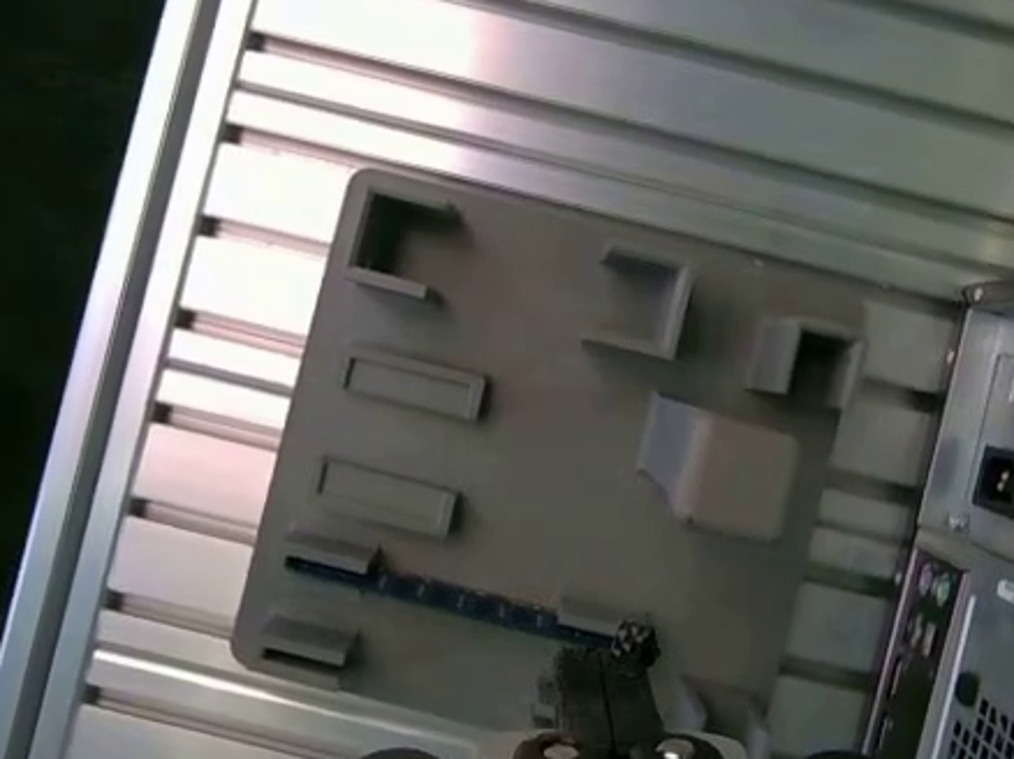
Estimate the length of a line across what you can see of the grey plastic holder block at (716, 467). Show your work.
Actual span ≈ 2.8 cm
Edges: (699, 526), (731, 420)
Apparent span = √((731 - 699)² + (526 - 420)²) = 111 px
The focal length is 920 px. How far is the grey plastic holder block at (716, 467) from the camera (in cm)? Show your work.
Depth = focal length × actual span / apparent span = 920 × 2.8 / 111 = 23.2 cm
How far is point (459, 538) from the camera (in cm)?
37.0
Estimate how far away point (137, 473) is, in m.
0.377
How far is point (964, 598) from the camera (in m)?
0.318
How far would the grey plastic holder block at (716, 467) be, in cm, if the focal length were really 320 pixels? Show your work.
Depth = focal length × actual span / apparent span = 320 × 2.8 / 111 = 8.1 cm
